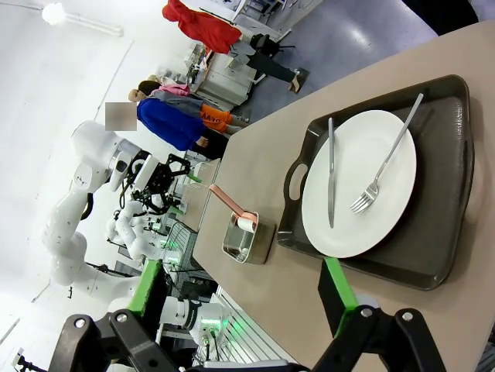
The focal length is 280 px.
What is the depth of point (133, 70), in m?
4.306
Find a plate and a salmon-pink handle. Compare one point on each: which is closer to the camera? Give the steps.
Plate: pixel (365, 139), depth ≈ 45.3 cm
Salmon-pink handle: pixel (213, 187), depth ≈ 68.7 cm
Comparison: 45.3 < 68.7
Closer: plate
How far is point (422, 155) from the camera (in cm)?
35.1
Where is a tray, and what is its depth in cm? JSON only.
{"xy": [414, 256], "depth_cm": 31.7}
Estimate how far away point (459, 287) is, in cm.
24.3
